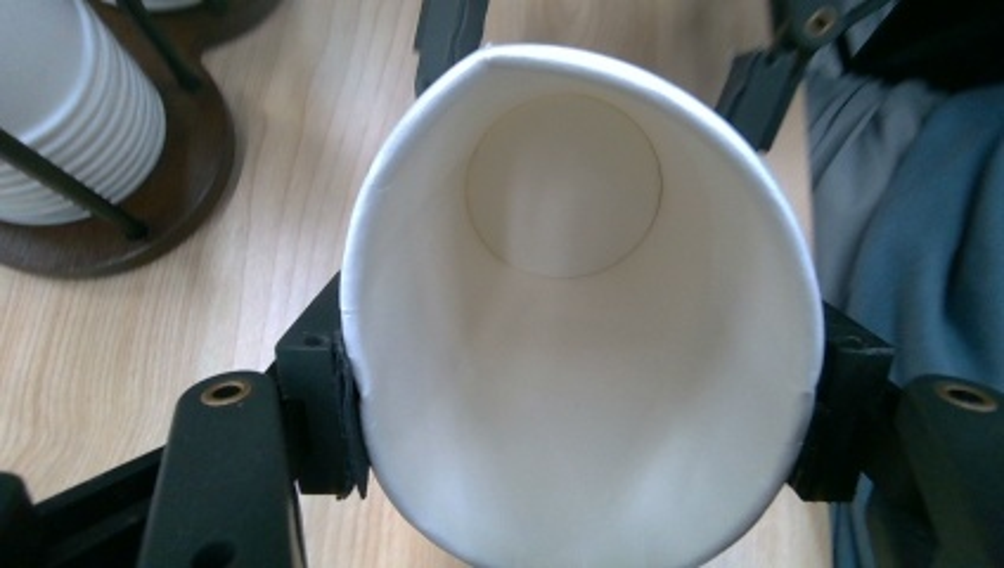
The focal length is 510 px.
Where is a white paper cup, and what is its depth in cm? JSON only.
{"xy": [578, 330], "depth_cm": 12.4}
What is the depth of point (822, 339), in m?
0.070
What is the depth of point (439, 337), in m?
0.094
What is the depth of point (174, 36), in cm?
21.0
